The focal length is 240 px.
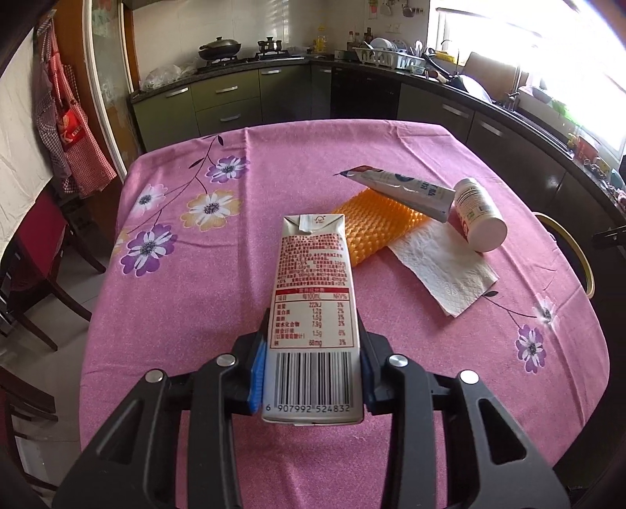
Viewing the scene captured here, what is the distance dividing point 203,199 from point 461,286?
29.1cm

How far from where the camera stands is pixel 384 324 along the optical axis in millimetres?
165

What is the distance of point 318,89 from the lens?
56.62 inches

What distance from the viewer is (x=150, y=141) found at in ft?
4.04

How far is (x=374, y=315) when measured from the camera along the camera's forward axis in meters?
0.17

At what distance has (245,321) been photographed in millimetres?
167

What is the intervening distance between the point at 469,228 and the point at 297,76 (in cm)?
176.6

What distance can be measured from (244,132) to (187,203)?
16.7 cm

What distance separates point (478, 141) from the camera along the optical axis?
668mm

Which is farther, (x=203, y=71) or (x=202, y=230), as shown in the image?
(x=203, y=71)

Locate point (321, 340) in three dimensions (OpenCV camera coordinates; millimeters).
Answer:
(4, 33, 92)

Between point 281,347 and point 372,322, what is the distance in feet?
0.31

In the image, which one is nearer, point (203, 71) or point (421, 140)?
point (421, 140)

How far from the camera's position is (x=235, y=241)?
220 mm

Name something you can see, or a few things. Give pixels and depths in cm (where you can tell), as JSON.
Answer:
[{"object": "wok", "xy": [218, 49]}, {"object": "dish rack", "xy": [387, 56], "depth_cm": 103.1}, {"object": "squeezed tube", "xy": [402, 190], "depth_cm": 19.5}, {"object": "white pill bottle", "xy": [479, 215], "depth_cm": 18.9}, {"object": "pink floral cloth", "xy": [196, 313], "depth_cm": 17.0}, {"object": "white paper napkin", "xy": [446, 270], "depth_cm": 19.3}]

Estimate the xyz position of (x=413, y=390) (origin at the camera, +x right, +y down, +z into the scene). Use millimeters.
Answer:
(32, 42, 62)

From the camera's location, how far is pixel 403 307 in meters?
0.17

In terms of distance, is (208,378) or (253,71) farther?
(253,71)
